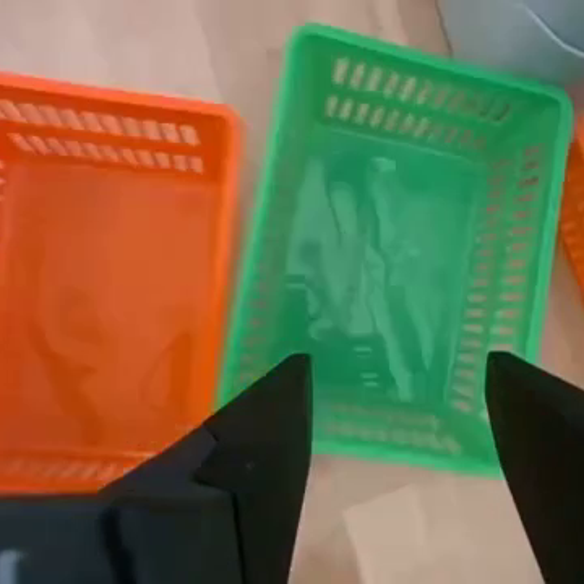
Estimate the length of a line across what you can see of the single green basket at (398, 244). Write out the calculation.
Physical size ≈ 14.6 cm
Opposite edges: (361, 456), (440, 59)
Size in the image = √((440 − 361)² + (456 − 59)²) = 405 px
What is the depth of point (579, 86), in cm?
23.1
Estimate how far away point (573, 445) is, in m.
0.072
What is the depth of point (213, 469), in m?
0.060
